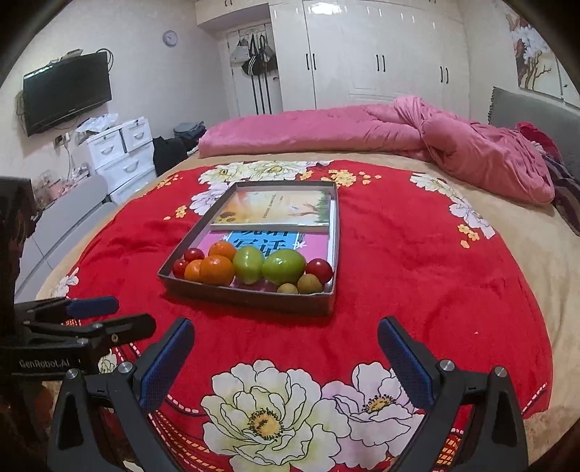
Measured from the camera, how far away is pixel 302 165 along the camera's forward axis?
1.912 ft

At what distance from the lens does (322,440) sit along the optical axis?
13.3 cm

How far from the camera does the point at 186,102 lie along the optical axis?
2001mm

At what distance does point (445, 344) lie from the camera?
17.4 centimetres

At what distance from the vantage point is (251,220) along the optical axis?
376 millimetres

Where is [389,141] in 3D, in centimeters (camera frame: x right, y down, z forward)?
(36.7, -40.9, 67.1)

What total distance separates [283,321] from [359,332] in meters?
0.082

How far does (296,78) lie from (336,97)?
1.717ft

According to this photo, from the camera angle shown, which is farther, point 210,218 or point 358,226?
point 210,218

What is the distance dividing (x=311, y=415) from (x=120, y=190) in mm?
1590

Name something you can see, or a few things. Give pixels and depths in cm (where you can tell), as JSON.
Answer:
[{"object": "wall TV", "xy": [65, 92]}, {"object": "oranges", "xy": [217, 270], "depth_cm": 23.6}]

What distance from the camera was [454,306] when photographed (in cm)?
20.4

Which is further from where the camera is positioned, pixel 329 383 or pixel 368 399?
pixel 329 383

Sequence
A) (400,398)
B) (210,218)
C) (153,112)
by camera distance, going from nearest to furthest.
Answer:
(400,398)
(210,218)
(153,112)

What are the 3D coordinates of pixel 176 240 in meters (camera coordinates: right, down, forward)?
(-0.205, -0.024, 0.373)

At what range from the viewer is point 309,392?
168 mm

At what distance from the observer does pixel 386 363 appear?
0.565 ft

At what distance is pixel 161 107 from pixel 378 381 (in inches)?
103.71
